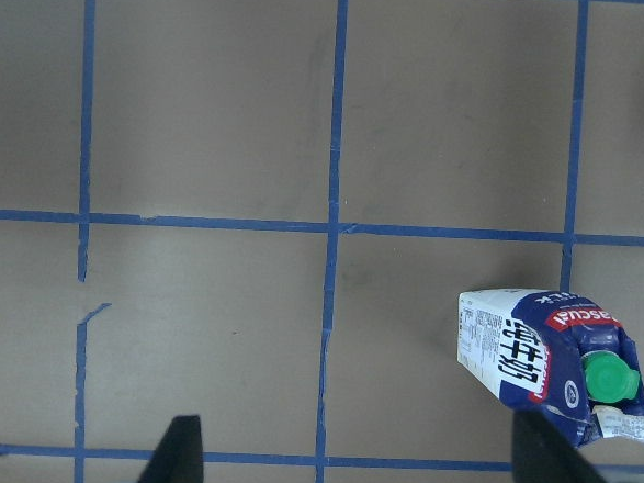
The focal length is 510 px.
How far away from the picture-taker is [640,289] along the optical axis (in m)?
0.516

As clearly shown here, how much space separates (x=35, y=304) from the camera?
0.501 meters

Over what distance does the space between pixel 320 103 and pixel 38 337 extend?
0.363 metres

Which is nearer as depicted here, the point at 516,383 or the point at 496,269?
the point at 516,383

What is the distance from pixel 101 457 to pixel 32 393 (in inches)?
3.71

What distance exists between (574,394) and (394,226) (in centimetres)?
22.7

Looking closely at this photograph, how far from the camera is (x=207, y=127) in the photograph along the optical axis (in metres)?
0.493

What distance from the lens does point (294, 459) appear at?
1.701ft

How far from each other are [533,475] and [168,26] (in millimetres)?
486

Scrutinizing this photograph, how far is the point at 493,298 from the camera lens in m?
0.456

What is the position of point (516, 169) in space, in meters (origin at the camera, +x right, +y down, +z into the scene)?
(0.193, -0.072, 0.504)

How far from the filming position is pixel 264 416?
1.690 feet

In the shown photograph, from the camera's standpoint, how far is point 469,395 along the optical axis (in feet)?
1.705

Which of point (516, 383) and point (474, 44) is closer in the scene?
point (516, 383)

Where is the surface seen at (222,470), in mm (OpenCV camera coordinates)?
(-102, 233, 518)

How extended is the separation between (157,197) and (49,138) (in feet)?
0.385

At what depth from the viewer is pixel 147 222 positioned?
498mm

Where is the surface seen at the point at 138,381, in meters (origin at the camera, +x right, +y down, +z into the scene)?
(-0.184, 0.140, 0.509)

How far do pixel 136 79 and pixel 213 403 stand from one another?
32.8 cm

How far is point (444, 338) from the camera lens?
0.515 m

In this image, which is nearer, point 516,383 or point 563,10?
point 516,383
